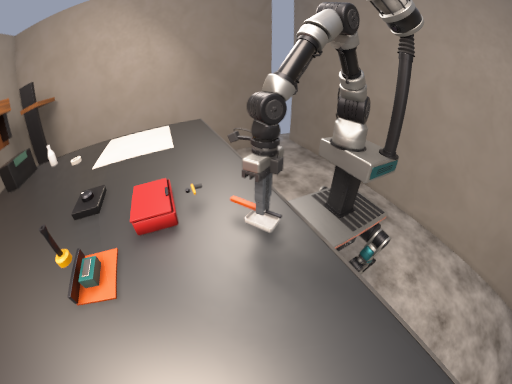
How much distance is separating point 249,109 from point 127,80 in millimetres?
2495

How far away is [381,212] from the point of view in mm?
914

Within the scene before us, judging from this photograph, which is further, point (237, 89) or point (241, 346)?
point (237, 89)

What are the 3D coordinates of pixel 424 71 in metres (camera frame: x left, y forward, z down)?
(-1.548, 1.141, -1.107)

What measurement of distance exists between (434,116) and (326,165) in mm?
1625

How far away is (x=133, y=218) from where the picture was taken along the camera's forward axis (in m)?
0.506

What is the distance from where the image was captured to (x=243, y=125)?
2973mm

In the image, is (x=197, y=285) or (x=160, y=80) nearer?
(x=197, y=285)

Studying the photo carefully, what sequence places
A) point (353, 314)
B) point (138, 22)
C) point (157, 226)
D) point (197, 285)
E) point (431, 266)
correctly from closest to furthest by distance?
point (353, 314)
point (197, 285)
point (157, 226)
point (431, 266)
point (138, 22)

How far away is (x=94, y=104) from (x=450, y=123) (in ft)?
12.725

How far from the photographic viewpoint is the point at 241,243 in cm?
52.2

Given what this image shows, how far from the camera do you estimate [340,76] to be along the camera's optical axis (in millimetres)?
550

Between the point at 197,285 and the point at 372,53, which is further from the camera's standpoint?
the point at 372,53

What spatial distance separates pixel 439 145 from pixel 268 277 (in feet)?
6.403

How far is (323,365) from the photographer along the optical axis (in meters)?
0.255

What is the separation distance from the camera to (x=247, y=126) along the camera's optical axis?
3011 millimetres

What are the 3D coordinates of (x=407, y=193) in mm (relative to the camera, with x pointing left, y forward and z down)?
(-1617, 1722, 16)

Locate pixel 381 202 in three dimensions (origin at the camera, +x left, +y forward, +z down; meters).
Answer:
(-1.410, 1.953, 0.118)

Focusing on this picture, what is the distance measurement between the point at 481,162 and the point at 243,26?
3159 mm

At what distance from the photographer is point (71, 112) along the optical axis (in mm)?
1681

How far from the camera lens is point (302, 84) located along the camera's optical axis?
9.157 ft

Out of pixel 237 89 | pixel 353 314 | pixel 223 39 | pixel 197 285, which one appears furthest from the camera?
pixel 237 89

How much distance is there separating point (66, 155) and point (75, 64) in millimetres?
1379
